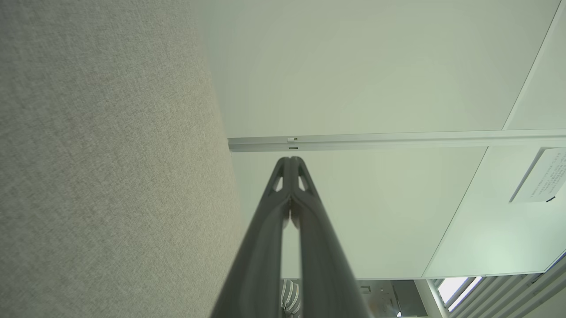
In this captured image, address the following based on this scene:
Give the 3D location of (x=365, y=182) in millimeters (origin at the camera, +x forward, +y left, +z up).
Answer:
(741, -280, -105)

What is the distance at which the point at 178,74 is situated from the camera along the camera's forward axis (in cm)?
25.2

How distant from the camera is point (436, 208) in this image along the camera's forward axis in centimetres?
77.9

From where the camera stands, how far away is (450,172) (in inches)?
27.22

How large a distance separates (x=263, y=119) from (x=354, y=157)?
311 mm

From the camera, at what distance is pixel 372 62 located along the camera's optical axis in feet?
1.726

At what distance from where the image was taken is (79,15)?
13.4cm

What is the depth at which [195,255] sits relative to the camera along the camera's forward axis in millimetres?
273

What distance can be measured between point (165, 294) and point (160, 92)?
205mm

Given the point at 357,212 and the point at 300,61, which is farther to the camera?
the point at 357,212

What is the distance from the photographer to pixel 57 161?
0.393 ft

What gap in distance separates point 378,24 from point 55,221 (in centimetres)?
59.9

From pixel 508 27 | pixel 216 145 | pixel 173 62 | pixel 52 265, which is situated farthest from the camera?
pixel 508 27

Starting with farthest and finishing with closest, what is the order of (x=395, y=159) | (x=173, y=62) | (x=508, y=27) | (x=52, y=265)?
(x=395, y=159) > (x=508, y=27) > (x=173, y=62) > (x=52, y=265)

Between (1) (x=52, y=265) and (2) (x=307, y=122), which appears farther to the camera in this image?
(2) (x=307, y=122)

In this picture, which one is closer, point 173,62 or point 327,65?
point 173,62

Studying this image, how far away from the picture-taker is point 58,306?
114mm

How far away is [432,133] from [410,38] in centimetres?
28.1

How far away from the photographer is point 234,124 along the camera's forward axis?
66.3 cm

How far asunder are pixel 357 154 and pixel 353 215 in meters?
0.281

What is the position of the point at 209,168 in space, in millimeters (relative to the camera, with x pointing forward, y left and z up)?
(324, 111, -25)

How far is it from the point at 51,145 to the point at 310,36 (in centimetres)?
51.6

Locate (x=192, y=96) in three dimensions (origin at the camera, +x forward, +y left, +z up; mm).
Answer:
(284, 121, 73)
